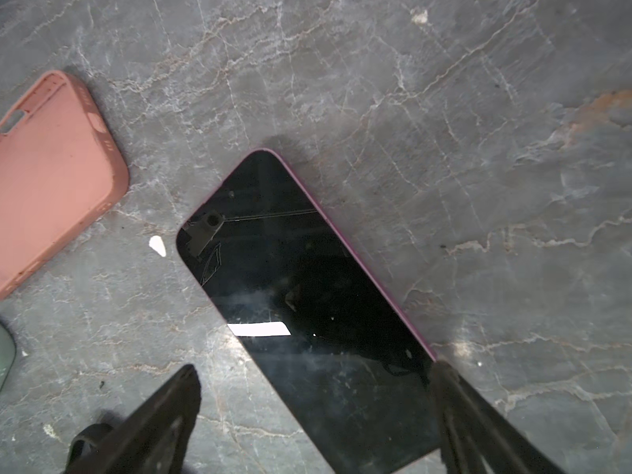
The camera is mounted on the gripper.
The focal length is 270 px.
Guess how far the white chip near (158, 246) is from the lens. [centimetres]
14.9 centimetres

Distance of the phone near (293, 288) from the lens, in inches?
4.9 inches

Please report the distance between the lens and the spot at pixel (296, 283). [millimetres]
124 millimetres

